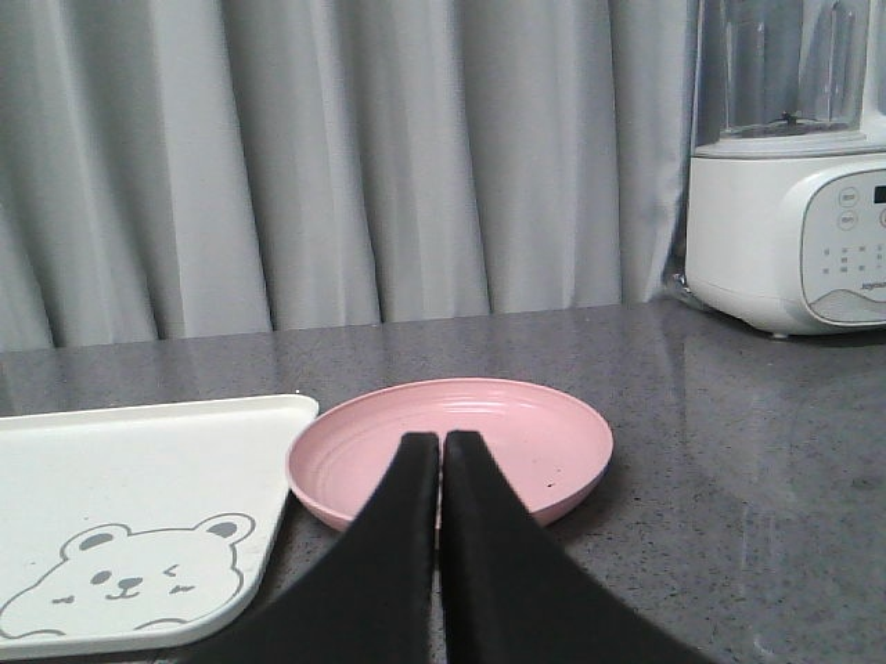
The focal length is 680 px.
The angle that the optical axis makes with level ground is 16 deg.
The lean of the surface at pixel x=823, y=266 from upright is 2 deg.
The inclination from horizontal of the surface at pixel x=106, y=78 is 88 deg.
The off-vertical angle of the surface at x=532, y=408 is 51 deg.
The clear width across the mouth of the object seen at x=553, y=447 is 7.2in.
